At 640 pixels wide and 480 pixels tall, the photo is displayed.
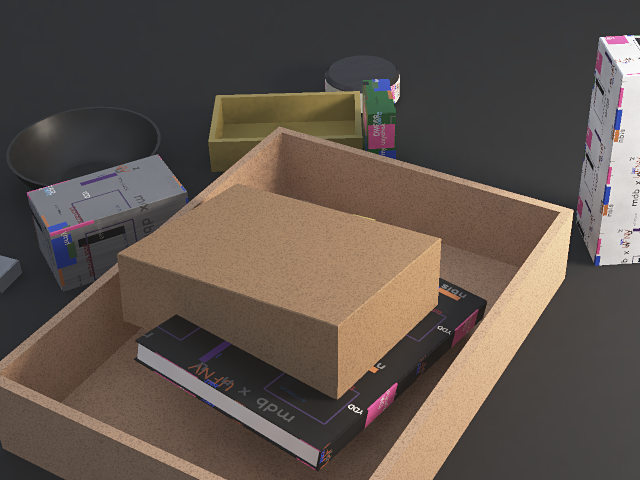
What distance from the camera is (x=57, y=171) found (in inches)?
44.70

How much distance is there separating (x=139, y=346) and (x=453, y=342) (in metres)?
0.250

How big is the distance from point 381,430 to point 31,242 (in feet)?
1.365

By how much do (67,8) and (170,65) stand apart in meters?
0.239

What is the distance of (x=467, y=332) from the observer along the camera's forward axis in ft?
2.904

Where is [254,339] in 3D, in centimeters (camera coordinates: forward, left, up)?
(78.4, 4.7, -7.2)

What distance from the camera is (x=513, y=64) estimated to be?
1.301 m

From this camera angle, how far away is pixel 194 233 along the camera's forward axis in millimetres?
858

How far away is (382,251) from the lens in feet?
2.724

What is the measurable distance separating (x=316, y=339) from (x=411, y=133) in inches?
18.91

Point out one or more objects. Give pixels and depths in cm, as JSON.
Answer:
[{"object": "tray", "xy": [284, 113], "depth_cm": 119.7}, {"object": "bowl", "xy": [80, 144], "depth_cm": 115.9}]

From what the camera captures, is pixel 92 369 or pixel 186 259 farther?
pixel 92 369

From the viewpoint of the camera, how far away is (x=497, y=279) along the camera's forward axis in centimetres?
96.9

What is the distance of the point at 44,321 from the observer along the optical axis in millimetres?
949

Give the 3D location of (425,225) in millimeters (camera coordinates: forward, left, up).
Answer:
(1014, -99, 14)

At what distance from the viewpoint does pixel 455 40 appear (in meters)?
1.357

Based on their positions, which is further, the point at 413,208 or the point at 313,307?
the point at 413,208

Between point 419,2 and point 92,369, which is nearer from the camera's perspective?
point 92,369
